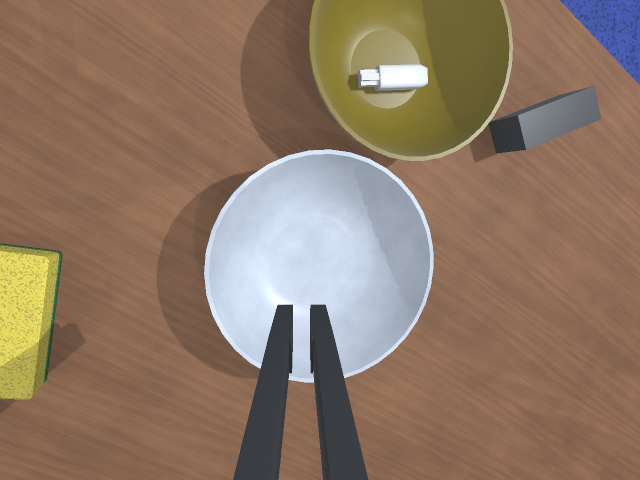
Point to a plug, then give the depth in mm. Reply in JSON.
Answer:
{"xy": [394, 77], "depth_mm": 319}

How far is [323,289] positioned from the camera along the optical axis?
0.342 metres

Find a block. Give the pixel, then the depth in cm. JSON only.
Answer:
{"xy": [545, 120], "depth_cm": 33.5}

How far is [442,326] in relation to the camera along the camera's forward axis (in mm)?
380

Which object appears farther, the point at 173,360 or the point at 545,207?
the point at 545,207

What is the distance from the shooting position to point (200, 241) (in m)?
0.316

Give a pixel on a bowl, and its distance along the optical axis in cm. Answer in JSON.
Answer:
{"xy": [320, 255], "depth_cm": 33.7}

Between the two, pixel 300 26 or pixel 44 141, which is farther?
pixel 300 26

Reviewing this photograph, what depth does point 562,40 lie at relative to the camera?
372mm

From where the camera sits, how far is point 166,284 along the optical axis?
1.030 feet

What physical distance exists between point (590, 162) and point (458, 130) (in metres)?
0.179

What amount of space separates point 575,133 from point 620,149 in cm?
5.8

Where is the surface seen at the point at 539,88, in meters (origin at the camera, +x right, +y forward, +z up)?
(0.202, 0.373, 0.139)

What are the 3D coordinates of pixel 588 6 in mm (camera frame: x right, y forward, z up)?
(892, 1344, 775)

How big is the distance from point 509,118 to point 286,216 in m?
0.203

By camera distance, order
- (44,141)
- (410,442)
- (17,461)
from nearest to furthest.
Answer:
(44,141) → (17,461) → (410,442)

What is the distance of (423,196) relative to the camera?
1.174 feet

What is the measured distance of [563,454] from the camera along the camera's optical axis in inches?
17.22

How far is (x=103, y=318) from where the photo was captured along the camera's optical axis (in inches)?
12.04

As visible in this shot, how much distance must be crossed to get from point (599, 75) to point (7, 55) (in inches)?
19.33
